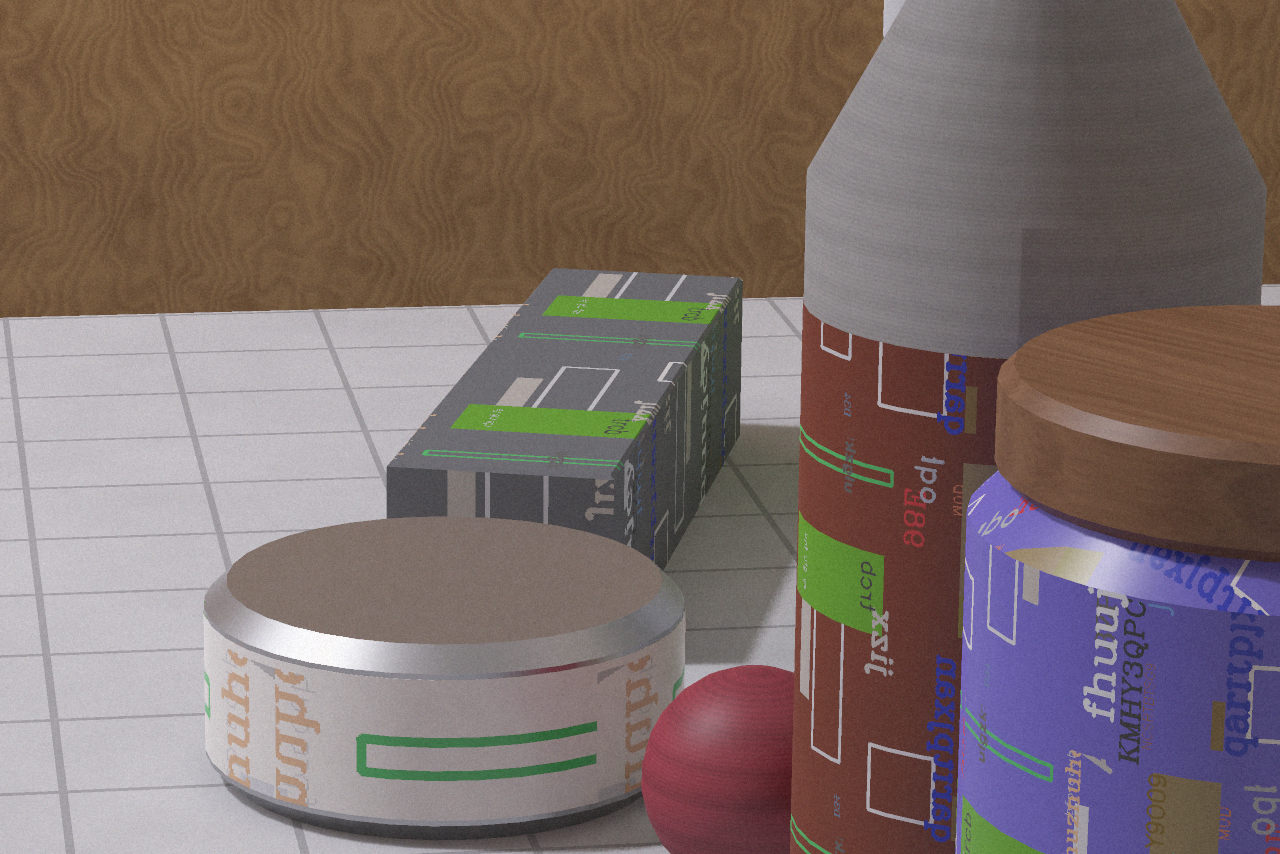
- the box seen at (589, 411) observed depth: 87.9 cm.
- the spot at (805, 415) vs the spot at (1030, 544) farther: The spot at (805, 415).
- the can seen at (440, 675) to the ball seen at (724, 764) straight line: 5.7 cm.
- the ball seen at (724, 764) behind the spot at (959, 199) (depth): 9.6 cm.
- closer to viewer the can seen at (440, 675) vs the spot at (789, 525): The can seen at (440, 675).
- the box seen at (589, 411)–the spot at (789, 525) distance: 7.6 cm.
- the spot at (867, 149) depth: 62.5 cm.
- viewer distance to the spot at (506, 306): 112.6 cm.
